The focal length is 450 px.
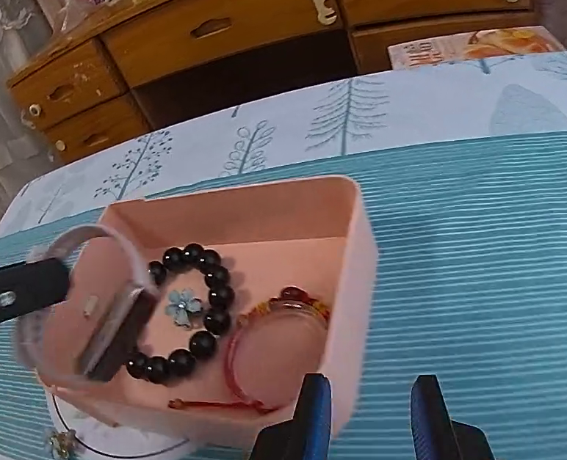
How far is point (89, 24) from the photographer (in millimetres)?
919

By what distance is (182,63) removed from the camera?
88.1cm

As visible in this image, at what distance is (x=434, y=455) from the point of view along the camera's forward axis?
7.6cm

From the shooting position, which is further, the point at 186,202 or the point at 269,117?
the point at 269,117

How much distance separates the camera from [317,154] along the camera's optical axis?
32.6 cm

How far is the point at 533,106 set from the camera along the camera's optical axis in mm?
283

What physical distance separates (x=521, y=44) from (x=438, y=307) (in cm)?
51.4

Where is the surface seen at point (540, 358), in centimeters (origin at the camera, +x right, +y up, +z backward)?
(11.2, -5.5, -16.8)

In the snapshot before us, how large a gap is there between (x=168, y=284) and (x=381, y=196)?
0.482ft

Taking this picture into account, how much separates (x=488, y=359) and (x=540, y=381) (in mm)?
26

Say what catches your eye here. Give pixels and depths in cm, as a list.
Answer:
- tablecloth [533,290]: 19.1 cm

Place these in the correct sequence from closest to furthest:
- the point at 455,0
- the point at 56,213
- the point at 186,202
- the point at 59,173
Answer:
the point at 186,202, the point at 56,213, the point at 59,173, the point at 455,0

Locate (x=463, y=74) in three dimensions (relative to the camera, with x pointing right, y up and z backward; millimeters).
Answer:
(143, 134, -339)

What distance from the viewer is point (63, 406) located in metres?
0.257

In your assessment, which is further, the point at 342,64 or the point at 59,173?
the point at 342,64

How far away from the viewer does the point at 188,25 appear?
0.812m

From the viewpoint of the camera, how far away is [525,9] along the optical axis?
2.103 feet

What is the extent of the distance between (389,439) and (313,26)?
75.8 centimetres
